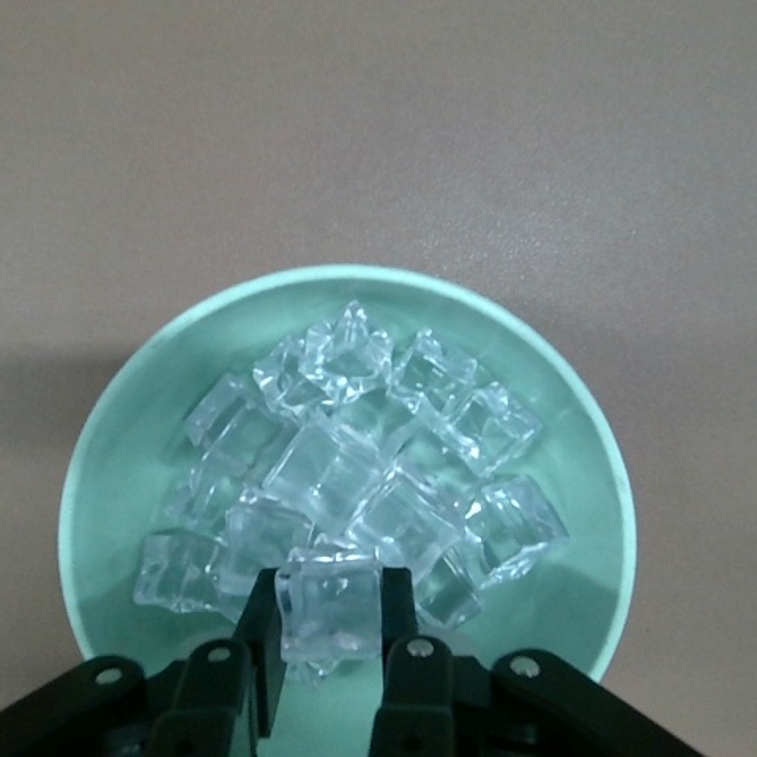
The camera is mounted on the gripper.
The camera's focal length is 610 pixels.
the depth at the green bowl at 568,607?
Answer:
around 153 millimetres
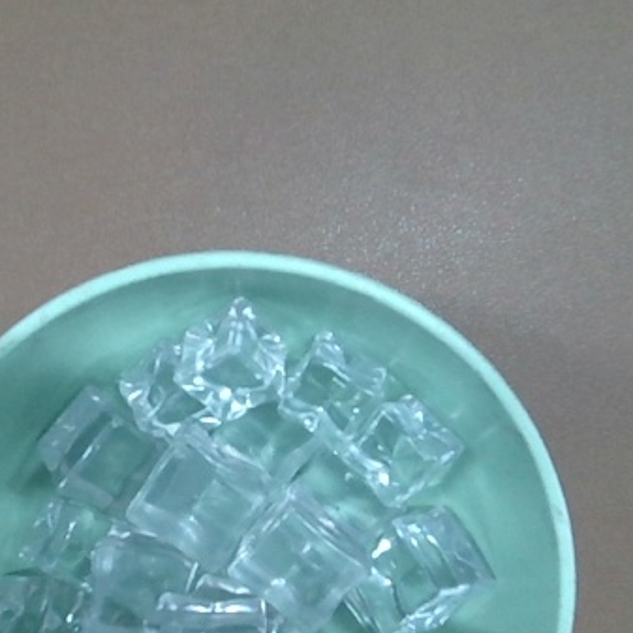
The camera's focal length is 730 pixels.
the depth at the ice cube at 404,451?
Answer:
around 161 millimetres
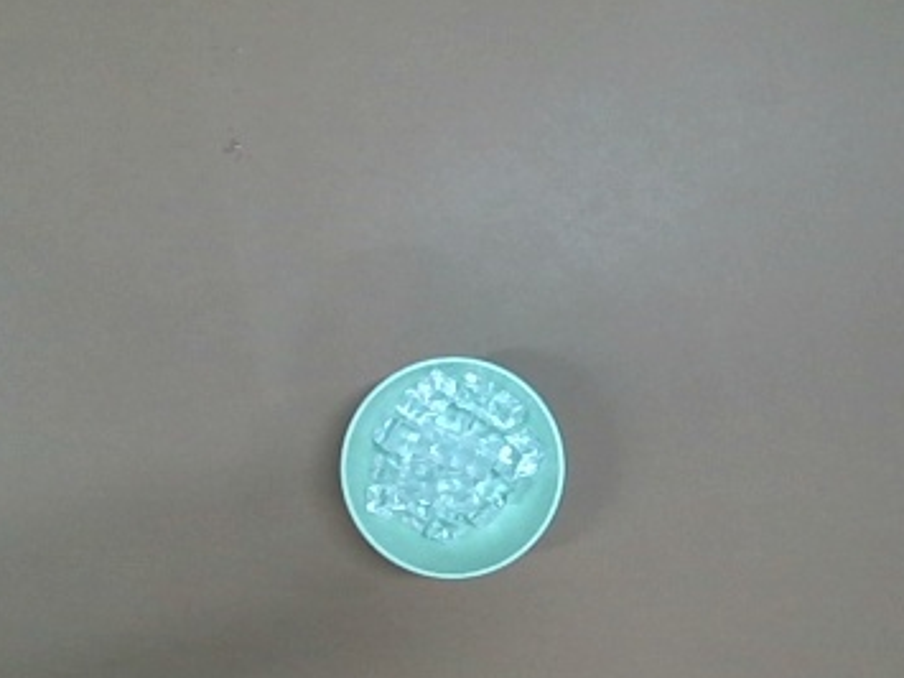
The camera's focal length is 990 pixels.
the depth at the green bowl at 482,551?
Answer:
around 613 millimetres
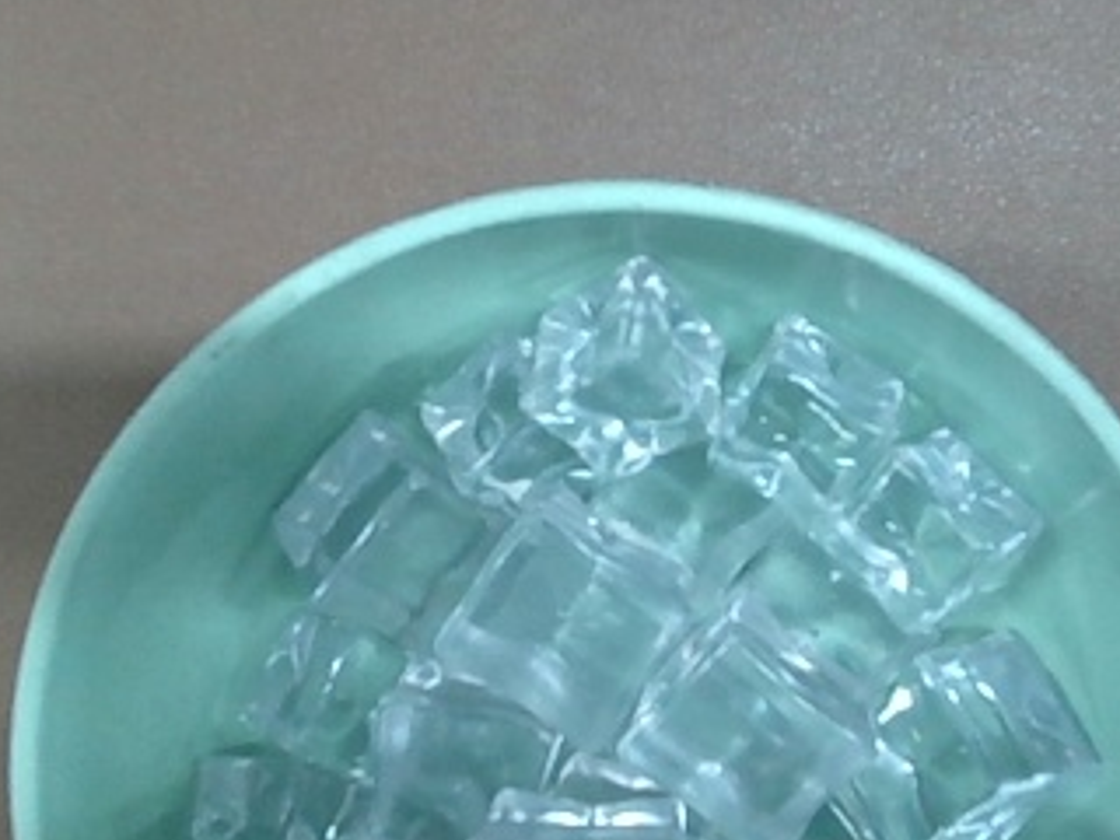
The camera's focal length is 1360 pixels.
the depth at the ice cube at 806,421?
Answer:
around 165 millimetres
